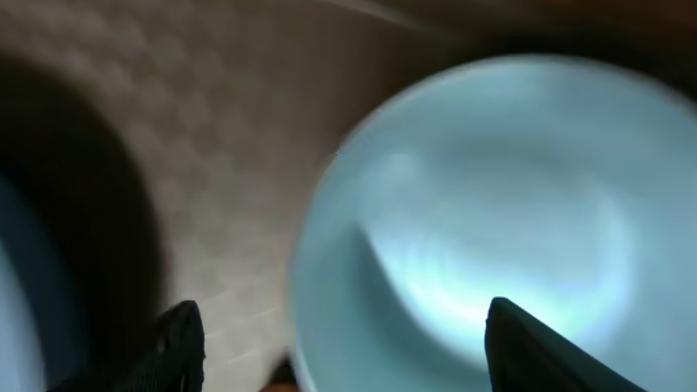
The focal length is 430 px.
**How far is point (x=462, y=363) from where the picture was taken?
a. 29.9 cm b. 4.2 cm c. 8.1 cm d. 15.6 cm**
d

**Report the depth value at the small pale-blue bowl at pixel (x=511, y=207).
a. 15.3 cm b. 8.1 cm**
a

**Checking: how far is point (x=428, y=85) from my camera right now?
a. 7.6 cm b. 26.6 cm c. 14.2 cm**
c

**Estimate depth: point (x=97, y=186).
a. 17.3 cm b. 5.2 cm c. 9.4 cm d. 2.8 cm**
a

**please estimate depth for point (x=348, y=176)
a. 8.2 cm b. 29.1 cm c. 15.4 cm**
c

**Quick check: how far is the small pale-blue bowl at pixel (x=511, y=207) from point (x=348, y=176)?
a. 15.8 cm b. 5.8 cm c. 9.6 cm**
b

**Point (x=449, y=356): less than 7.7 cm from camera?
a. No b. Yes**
a

